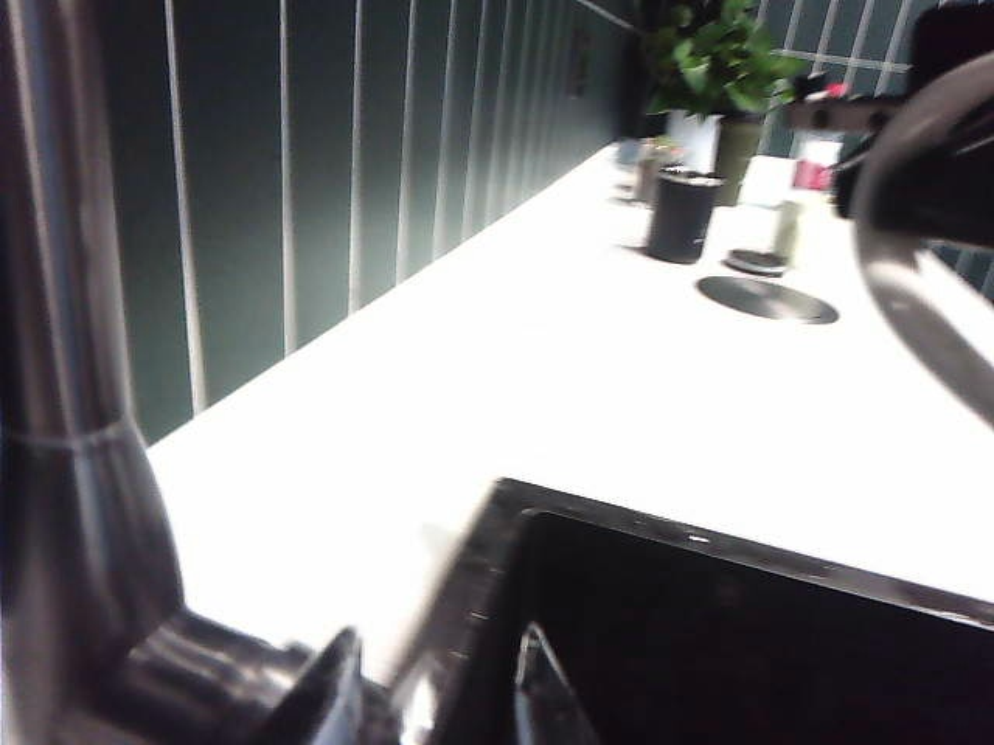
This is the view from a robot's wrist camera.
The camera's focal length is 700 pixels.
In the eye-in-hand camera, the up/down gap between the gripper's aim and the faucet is 1 centimetre up.
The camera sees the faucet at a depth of 14 centimetres.
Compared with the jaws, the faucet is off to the left.
